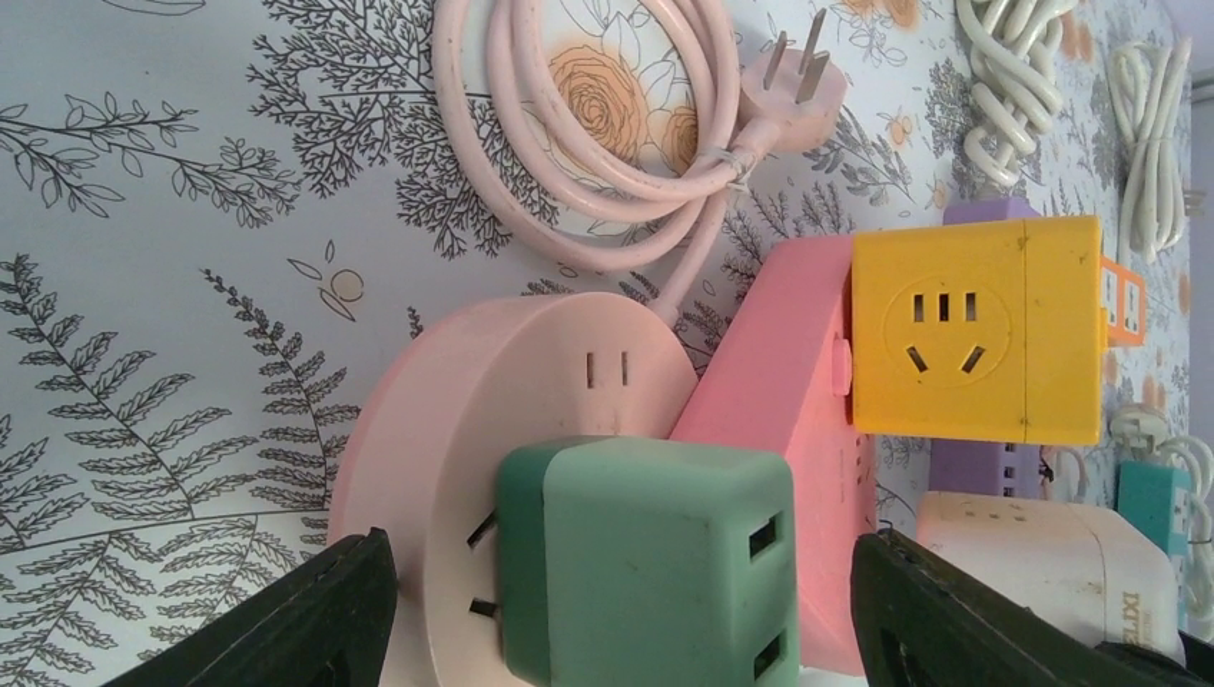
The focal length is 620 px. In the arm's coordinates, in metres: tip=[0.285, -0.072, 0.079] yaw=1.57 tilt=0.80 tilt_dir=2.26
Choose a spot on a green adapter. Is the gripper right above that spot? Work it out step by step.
Green adapter: pixel (646, 557)
Spot straight below the gripper: (621, 565)
Error right in the picture ≈ -0.002 m
Error up in the picture ≈ 0.004 m
Picture right, in the arm's axes = (cos(yaw), sin(yaw)) = (cos(1.57), sin(1.57)) = (0.001, 1.000)
Picture up, in the arm's axes = (-sin(yaw), cos(yaw)) = (-1.000, 0.001)
Move = error right · picture right + error up · picture up = -0.002 · (0.001, 1.000) + 0.004 · (-1.000, 0.001) = (-0.004, -0.002) m
New position = tip + move = (0.285, -0.072) + (-0.004, -0.002) = (0.281, -0.074) m
Length of the move = √((-0.004)² + (-0.002)²) = 0.004 m
Lined up (within 0.02 m)? 0.004 < 0.02, so yes
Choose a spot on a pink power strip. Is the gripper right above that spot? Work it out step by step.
Pink power strip: pixel (769, 397)
Spot straight below the gripper: (621, 565)
Error right in the picture ≈ 0.063 m
Error up in the picture ≈ 0.023 m
Picture right, in the arm's axes = (cos(yaw), sin(yaw)) = (cos(1.57), sin(1.57)) = (0.001, 1.000)
Picture up, in the arm's axes = (-sin(yaw), cos(yaw)) = (-1.000, 0.001)
Move = error right · picture right + error up · picture up = 0.063 · (0.001, 1.000) + 0.023 · (-1.000, 0.001) = (-0.023, 0.063) m
New position = tip + move = (0.285, -0.072) + (-0.023, 0.063) = (0.262, -0.009) m
Length of the move = √((-0.023)² + 0.063²) = 0.067 m
Lined up (within 0.02 m)? 0.067 ≥ 0.02, so no
